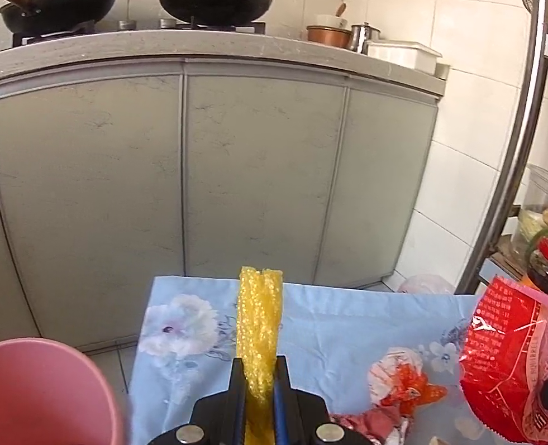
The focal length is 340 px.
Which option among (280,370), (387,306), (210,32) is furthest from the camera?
(210,32)

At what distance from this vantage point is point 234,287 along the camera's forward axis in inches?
14.81

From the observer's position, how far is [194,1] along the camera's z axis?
730 mm

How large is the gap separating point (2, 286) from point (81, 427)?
485 mm

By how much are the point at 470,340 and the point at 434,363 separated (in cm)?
19.5

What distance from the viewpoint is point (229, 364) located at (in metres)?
0.29

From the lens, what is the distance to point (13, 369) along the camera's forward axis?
25.8 centimetres

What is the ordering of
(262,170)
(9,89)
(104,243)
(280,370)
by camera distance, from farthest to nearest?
1. (262,170)
2. (104,243)
3. (9,89)
4. (280,370)

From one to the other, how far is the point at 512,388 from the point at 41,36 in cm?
102.0

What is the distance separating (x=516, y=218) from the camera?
514 millimetres

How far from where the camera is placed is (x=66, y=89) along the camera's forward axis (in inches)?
20.40

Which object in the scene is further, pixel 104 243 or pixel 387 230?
pixel 387 230

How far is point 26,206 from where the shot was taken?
561mm

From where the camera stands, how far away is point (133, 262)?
0.74 meters

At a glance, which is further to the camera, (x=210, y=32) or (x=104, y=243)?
(x=104, y=243)

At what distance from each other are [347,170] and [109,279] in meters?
0.66

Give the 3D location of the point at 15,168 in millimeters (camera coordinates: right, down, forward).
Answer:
(-488, -128, 521)

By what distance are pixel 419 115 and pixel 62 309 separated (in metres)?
1.11

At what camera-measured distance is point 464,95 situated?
2.886 feet

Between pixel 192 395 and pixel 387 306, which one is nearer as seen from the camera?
pixel 192 395

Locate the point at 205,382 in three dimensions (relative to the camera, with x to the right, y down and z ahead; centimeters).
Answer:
(-5.8, 13.5, 26.5)

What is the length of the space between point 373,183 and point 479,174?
0.33m

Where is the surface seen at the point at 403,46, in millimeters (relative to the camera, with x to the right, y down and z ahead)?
(373, -531, 868)
